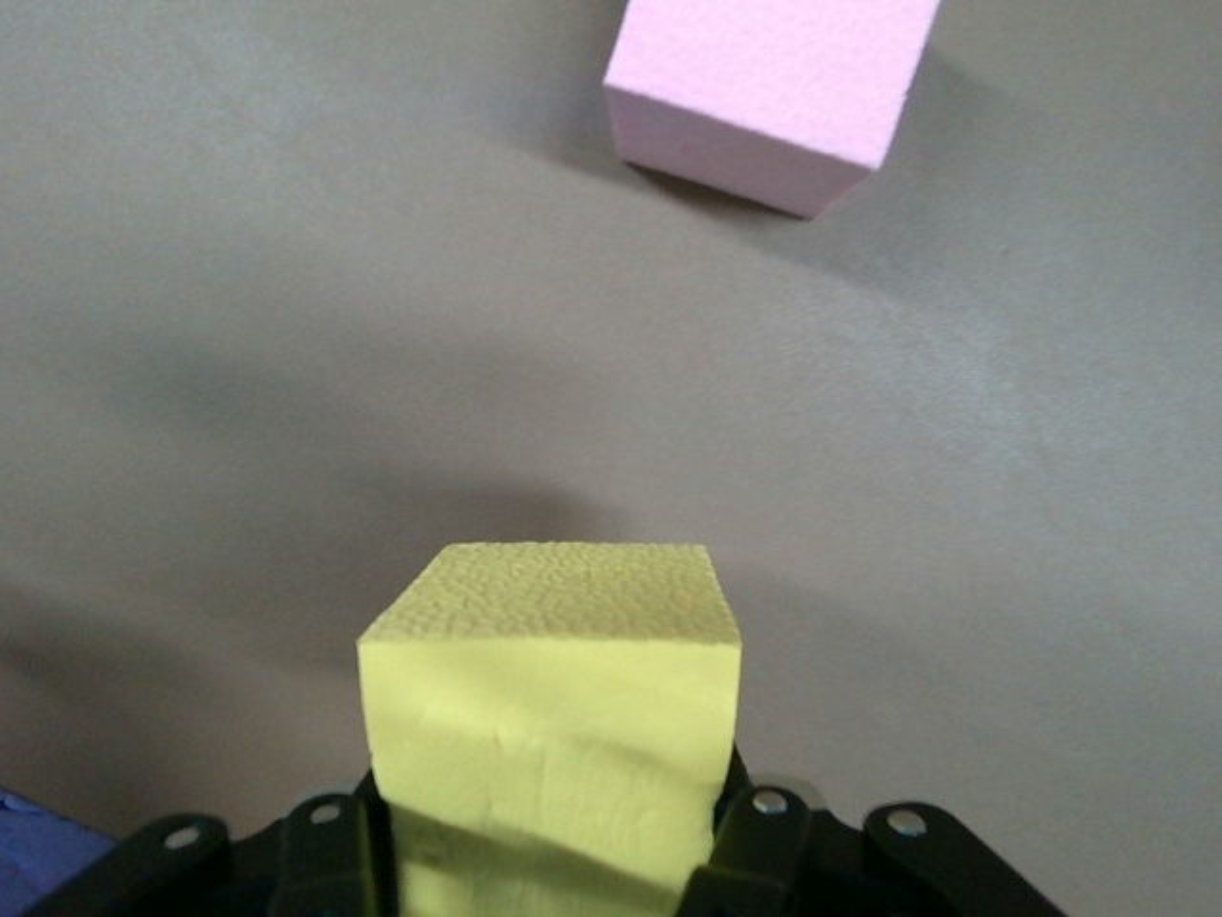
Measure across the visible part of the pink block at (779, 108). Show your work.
Actual span: about 6.3 cm
Edge pixels: (610, 108), (902, 108)
Apparent span = 902 - 610 = 292 px
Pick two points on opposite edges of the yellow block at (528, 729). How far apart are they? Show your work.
Actual span: about 5.7 cm
Edge pixels: (367, 729), (734, 729)
Apparent span = 734 - 367 = 367 px
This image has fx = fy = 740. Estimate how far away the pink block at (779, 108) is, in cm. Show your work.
Distance from the camera = focal length * actual span / apparent span = 740 * 6.3 / 292 = 16.0 cm
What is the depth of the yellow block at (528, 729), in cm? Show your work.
Distance from the camera = focal length * actual span / apparent span = 740 * 5.7 / 367 = 11.5 cm
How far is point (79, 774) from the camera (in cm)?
24.1
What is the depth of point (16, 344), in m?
0.224
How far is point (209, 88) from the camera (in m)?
0.212
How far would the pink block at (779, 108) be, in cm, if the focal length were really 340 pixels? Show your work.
Distance from the camera = focal length * actual span / apparent span = 340 * 6.3 / 292 = 7.3 cm
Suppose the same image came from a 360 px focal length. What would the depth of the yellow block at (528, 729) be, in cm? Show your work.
Distance from the camera = focal length * actual span / apparent span = 360 * 5.7 / 367 = 5.6 cm
